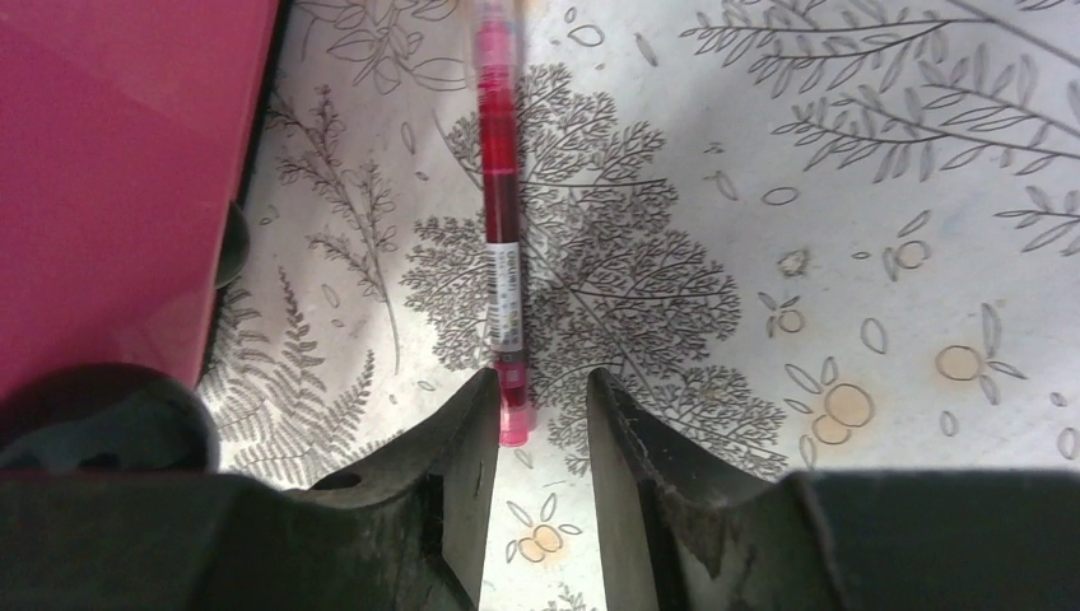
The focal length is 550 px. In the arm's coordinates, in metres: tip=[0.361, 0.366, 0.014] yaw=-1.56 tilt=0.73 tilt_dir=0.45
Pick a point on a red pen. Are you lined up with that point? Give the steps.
Red pen: at (497, 41)
Spot straight below the gripper: (553, 369)
Error right in the picture ≈ -0.014 m
Error up in the picture ≈ 0.087 m
Picture right, in the arm's axes = (cos(yaw), sin(yaw)) = (cos(-1.56), sin(-1.56)) = (0.011, -1.000)
Picture up, in the arm's axes = (-sin(yaw), cos(yaw)) = (1.000, 0.011)
Move = error right * picture right + error up * picture up = -0.014 * (0.011, -1.000) + 0.087 * (1.000, 0.011) = (0.087, 0.015) m
New position = tip + move = (0.361, 0.366) + (0.087, 0.015) = (0.448, 0.381) m
Distance to move = sqrt(0.087^2 + 0.015^2) = 0.088 m
Lined up (within 0.02 m)? 0.088 >= 0.02, so no
